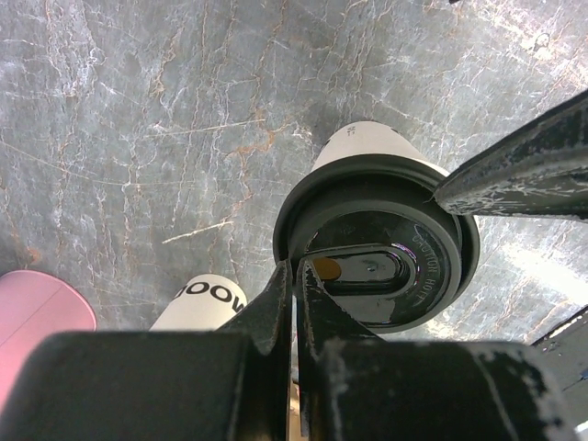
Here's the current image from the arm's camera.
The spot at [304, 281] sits 11 cm from the camera.
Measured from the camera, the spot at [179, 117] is 26 cm away.
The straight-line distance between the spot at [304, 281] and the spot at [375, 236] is 4 cm.
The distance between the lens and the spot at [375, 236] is 14 cm.
